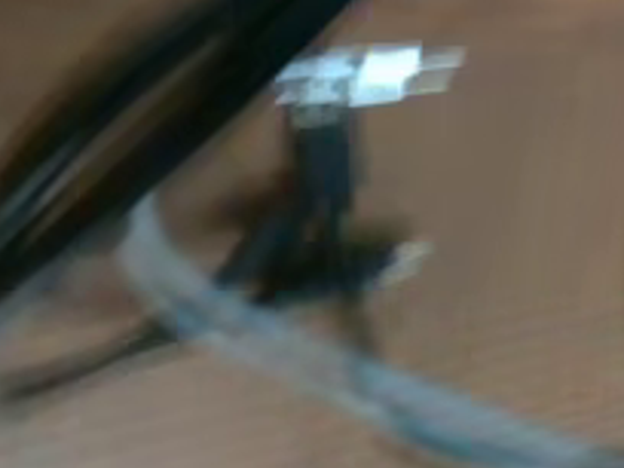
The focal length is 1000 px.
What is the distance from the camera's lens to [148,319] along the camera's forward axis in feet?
0.791

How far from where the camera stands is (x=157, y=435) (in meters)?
0.239

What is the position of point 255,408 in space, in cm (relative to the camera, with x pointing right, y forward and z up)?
(-1.3, 24.9, -4.3)

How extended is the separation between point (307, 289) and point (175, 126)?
0.168ft

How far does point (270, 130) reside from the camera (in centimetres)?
25.8

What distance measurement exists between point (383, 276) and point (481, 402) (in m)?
0.046

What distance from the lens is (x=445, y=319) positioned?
0.890ft

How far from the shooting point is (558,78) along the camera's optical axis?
0.967ft

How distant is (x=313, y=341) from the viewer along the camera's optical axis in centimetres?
25.6

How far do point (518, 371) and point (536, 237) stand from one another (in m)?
0.040

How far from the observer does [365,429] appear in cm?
25.9

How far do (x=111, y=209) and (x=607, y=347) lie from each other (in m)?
0.150

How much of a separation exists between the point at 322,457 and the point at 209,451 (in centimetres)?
2.9

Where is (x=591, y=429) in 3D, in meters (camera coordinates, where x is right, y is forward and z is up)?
(0.083, 0.286, -0.058)

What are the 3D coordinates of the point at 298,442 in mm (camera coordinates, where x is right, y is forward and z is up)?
(-3, 252, -52)

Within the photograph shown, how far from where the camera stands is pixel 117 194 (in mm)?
242

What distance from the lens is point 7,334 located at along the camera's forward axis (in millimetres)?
230

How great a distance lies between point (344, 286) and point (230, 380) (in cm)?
3.8
